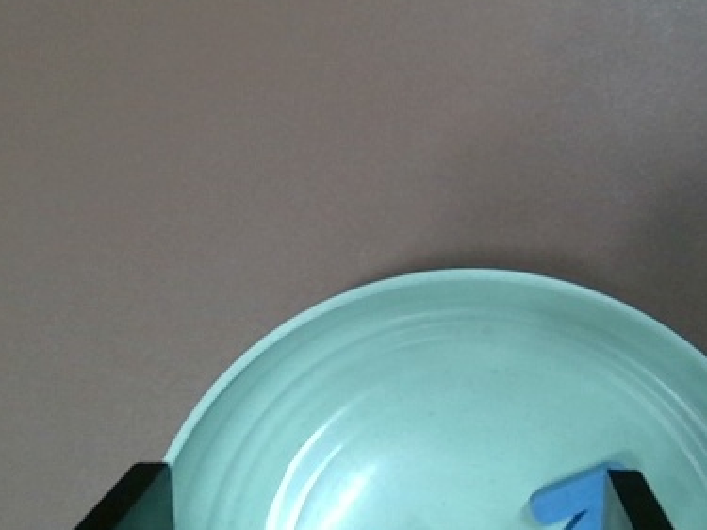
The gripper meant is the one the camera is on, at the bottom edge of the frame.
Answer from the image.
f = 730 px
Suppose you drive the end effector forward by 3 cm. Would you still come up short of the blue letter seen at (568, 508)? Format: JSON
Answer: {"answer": true}
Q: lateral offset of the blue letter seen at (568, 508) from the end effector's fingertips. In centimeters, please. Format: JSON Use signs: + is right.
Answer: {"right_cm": 5.0}
